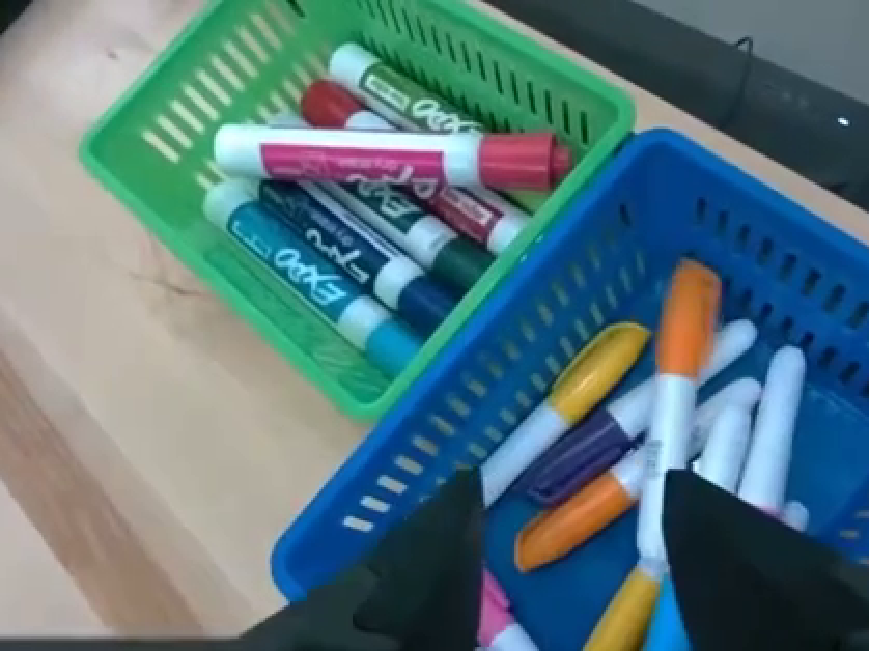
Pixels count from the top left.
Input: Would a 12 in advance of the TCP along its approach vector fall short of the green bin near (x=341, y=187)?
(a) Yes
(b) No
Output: (b) No
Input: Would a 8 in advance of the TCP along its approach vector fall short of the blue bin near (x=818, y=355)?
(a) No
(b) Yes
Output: (a) No
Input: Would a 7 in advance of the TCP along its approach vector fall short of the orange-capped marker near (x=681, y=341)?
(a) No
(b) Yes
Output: (a) No
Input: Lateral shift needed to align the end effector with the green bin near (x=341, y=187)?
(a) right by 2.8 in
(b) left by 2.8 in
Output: (b) left by 2.8 in
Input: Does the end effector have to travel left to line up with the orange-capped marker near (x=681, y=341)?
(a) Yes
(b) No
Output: (b) No
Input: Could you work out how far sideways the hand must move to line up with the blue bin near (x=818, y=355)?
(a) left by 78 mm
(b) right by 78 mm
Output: (b) right by 78 mm
